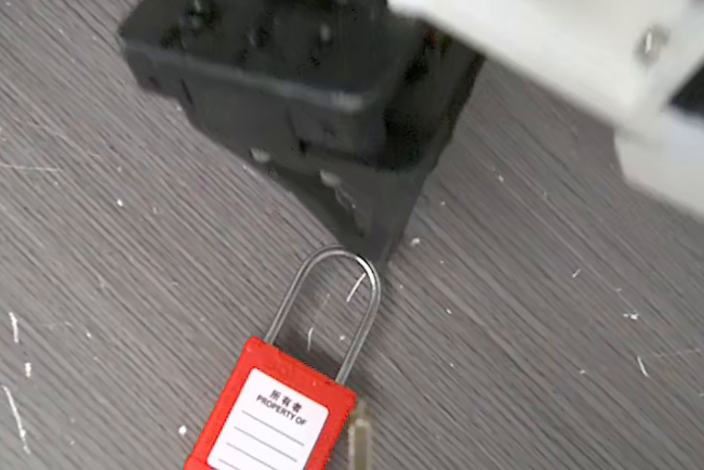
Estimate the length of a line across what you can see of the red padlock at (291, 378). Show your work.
Physical size ≈ 3.9 cm
Opposite edges: (240, 353), (353, 409)
Size in pixels = √((353 − 240)² + (409 − 353)²) = 126 px
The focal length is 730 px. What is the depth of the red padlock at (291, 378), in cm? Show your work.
Distance from the camera = focal length × physical size ÷ size in pixels = 730 × 3.9 ÷ 126 = 22.6 cm
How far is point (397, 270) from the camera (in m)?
0.261
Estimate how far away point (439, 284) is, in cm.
26.3
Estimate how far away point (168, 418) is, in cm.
23.9
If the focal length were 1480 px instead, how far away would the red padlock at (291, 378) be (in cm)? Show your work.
Distance from the camera = focal length × physical size ÷ size in pixels = 1480 × 3.9 ÷ 126 = 45.8 cm
